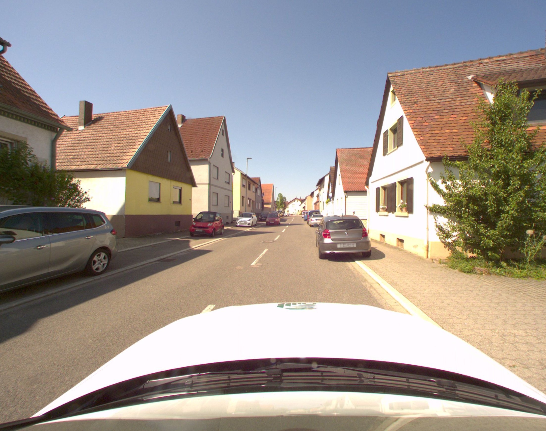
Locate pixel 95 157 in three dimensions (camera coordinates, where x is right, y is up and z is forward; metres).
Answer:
(-9.70, 3.19, 14.13)

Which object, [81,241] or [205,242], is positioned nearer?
[81,241]

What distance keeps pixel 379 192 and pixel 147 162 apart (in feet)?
43.2

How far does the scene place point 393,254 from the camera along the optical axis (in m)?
7.99

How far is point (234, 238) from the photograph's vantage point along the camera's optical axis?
14821mm

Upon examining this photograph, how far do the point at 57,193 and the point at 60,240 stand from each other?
12.6 ft

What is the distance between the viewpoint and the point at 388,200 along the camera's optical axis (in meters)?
10.8

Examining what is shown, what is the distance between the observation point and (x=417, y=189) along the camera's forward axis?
26.6 feet

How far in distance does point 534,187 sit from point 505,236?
5.79 ft

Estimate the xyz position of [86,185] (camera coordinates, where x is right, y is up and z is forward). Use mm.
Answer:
(-9906, 1627, 13833)

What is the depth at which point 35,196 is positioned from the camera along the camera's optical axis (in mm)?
8930

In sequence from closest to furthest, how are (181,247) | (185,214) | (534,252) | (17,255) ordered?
(17,255)
(534,252)
(181,247)
(185,214)

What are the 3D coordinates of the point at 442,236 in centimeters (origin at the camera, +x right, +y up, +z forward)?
(513, -63, 683)

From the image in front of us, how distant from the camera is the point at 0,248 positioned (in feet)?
14.3

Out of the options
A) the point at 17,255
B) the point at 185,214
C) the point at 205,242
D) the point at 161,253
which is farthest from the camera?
the point at 185,214

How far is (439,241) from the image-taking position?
7.04 metres

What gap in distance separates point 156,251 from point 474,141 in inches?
446

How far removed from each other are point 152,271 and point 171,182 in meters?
11.7

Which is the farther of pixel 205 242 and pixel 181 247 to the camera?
pixel 205 242

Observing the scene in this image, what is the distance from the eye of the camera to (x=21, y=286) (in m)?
4.68

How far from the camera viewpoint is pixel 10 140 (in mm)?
8449

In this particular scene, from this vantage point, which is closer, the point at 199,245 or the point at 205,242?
the point at 199,245

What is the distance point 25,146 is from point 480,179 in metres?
13.8
